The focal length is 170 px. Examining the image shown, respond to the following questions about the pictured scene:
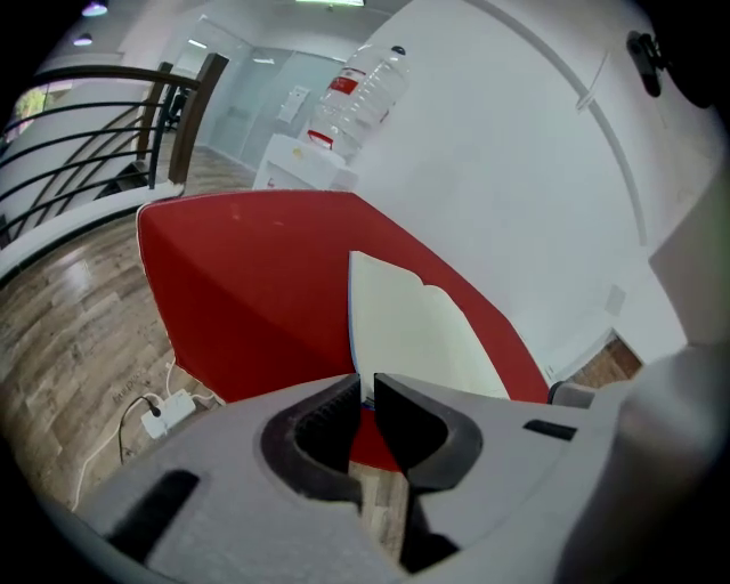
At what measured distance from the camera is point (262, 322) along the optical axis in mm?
112

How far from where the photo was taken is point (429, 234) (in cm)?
78.3

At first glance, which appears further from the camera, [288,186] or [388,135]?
[388,135]

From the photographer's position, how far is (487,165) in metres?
0.57

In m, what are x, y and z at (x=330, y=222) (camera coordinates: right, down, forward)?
(-0.065, -0.128, 0.304)

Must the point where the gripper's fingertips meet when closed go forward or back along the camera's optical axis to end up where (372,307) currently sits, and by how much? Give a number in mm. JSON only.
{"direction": "forward", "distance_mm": 74}

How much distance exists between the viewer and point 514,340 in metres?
0.63

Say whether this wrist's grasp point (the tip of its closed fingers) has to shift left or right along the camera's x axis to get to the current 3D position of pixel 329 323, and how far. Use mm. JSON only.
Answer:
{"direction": "left", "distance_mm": 38}

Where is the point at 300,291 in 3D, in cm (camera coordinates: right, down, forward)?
(-5.7, 0.0, 14.7)

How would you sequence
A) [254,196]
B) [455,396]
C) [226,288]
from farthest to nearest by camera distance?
[254,196] > [226,288] > [455,396]

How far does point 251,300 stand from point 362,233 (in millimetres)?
297

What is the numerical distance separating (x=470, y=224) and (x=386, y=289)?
0.75 meters

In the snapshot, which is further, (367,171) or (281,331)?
(367,171)

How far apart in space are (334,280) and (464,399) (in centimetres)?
15.9

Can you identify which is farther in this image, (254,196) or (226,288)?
(254,196)

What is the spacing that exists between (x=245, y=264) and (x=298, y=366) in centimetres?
9.7

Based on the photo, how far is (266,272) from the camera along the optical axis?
13.8cm

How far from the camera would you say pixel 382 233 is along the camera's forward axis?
474mm

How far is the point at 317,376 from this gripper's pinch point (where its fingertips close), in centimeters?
4.3

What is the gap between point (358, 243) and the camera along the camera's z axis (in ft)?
1.01

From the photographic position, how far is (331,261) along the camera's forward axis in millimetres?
210

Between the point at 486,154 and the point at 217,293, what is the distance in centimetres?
98.5

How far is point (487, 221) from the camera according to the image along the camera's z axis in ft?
2.26

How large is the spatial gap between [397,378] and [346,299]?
0.323ft

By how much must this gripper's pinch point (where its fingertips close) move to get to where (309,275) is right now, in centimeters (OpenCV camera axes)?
(-6.4, -7.0, 5.8)

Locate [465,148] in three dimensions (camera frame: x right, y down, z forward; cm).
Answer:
(43.5, -62.0, 55.5)

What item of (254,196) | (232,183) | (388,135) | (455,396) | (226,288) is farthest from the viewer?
(232,183)
